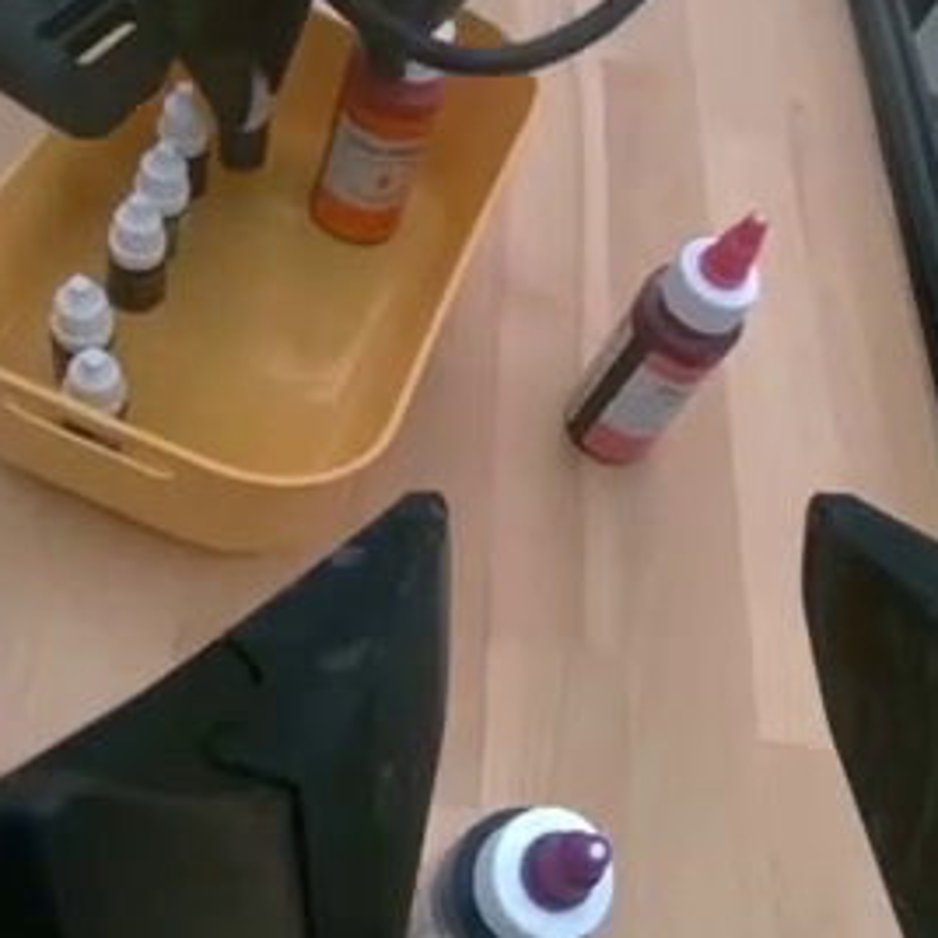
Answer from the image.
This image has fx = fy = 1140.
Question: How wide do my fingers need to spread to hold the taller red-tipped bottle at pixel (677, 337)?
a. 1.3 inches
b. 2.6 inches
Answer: a. 1.3 inches

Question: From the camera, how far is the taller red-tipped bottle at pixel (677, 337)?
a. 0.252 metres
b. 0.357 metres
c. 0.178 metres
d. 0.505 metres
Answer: b. 0.357 metres

